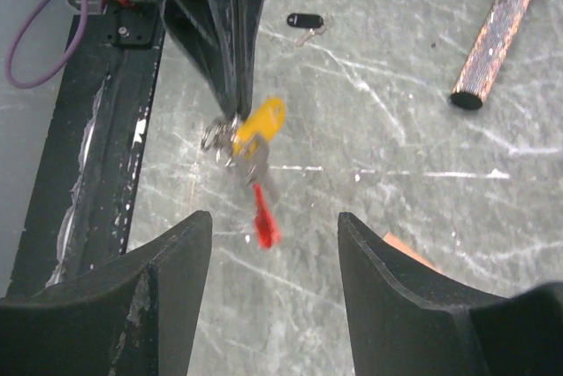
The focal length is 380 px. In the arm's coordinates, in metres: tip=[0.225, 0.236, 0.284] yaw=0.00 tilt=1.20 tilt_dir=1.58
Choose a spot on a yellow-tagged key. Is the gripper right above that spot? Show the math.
Yellow-tagged key: at (265, 121)
Going straight down, the gripper lands at: (287, 275)
Gap right in the picture ≈ -0.008 m
Gap up in the picture ≈ 0.070 m
Picture right, in the arm's axes = (cos(yaw), sin(yaw)) = (cos(0.00), sin(0.00)) = (1.000, 0.000)
Picture up, in the arm's axes = (-sin(yaw), cos(yaw)) = (0.000, 1.000)
Move = gap right × picture right + gap up × picture up = -0.008 × (1.000, 0.000) + 0.070 × (0.000, 1.000) = (-0.008, 0.070) m
Target = tip + move = (0.225, 0.236) + (-0.008, 0.070) = (0.217, 0.306) m
Distance to move = √((-0.008)² + 0.070²) = 0.070 m
Lined up (within 0.02 m)? 0.070 ≥ 0.02, so no
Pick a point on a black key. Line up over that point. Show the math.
Black key: at (304, 20)
Going straight down, the gripper lands at: (287, 275)
Gap right in the picture ≈ 0.022 m
Gap up in the picture ≈ 0.330 m
Picture right, in the arm's axes = (cos(yaw), sin(yaw)) = (cos(0.00), sin(0.00)) = (1.000, 0.000)
Picture up, in the arm's axes = (-sin(yaw), cos(yaw)) = (0.000, 1.000)
Move = gap right × picture right + gap up × picture up = 0.022 × (1.000, 0.000) + 0.330 × (0.000, 1.000) = (0.022, 0.330) m
Target = tip + move = (0.225, 0.236) + (0.022, 0.330) = (0.247, 0.566) m
Distance to move = √(0.022² + 0.330²) = 0.331 m
Lined up already (within 0.02 m)? 0.331 ≥ 0.02, so no
